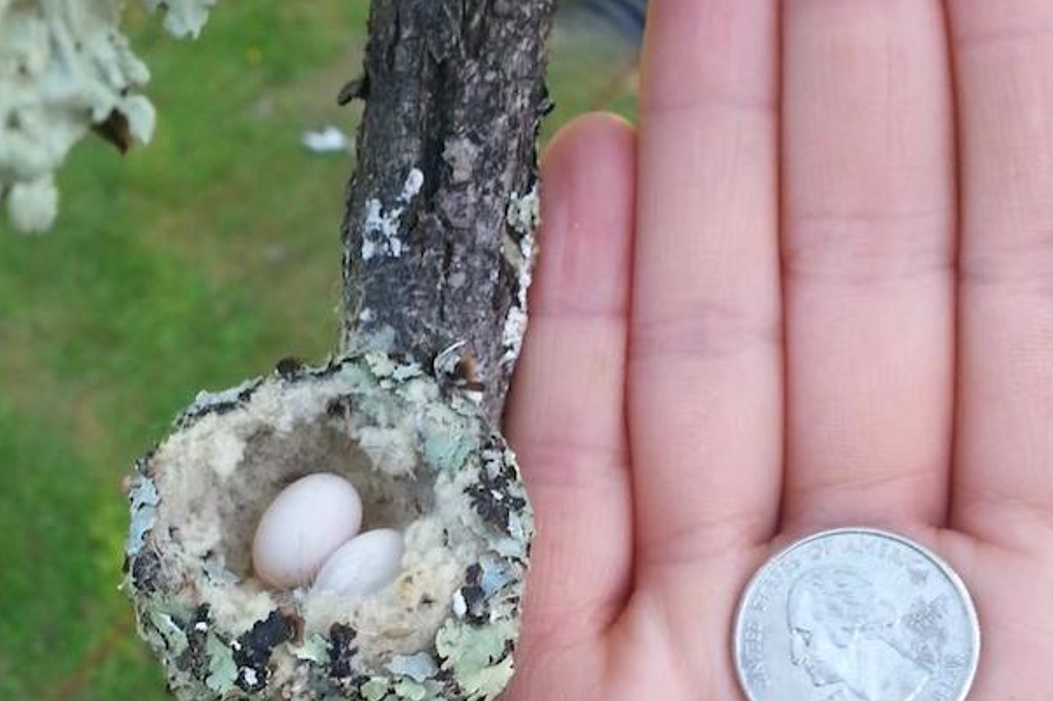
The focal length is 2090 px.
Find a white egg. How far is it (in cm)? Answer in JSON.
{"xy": [303, 528], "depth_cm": 18.4}
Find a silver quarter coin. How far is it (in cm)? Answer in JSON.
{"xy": [856, 642], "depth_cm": 21.2}
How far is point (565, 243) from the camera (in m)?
0.22
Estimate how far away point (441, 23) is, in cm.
18.7
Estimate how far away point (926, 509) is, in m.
0.22
